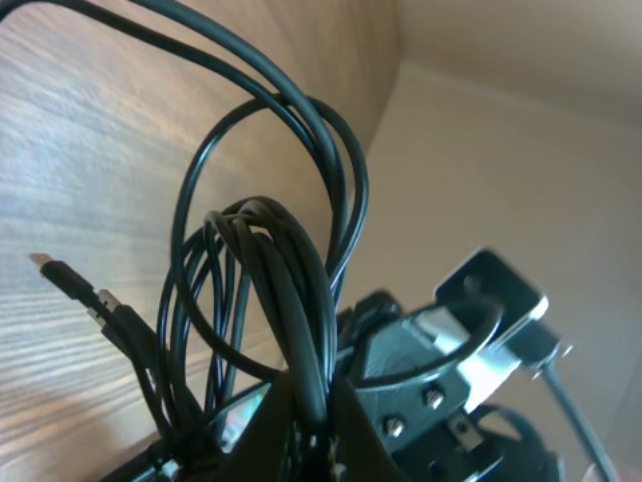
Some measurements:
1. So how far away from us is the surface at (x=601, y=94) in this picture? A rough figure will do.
It's about 0.81 meters away.
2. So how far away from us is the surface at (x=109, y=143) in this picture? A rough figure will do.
It's about 0.29 meters away.
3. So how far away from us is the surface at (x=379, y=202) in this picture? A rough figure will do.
It's about 0.97 meters away.
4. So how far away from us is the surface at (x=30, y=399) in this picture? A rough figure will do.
It's about 0.31 meters away.
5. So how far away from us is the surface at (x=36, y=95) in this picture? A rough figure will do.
It's about 0.23 meters away.
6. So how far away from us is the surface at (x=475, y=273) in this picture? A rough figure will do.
It's about 0.23 meters away.
